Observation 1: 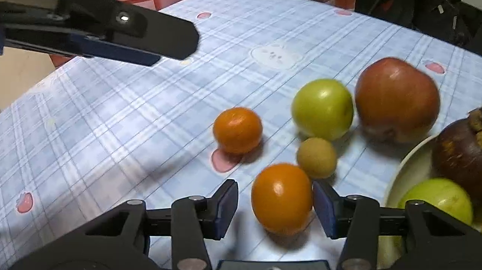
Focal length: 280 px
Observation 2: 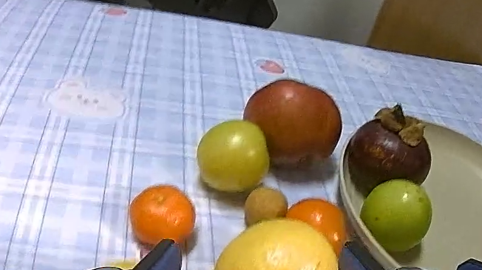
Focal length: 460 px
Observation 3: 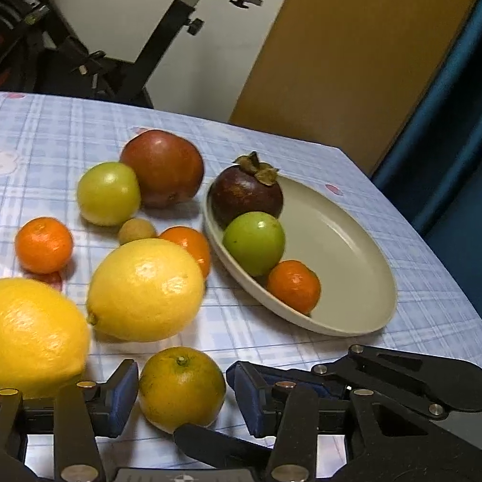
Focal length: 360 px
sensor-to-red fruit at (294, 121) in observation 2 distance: 30.6 centimeters
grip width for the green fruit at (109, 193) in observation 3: 4.5 centimeters
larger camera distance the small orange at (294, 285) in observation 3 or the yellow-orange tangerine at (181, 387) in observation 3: the small orange
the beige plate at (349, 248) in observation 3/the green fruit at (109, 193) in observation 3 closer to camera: the green fruit
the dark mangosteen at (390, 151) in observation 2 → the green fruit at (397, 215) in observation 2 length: 5.2 centimeters
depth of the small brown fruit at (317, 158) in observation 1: 17.6 centimeters
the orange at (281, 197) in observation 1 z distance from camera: 13.3 centimeters
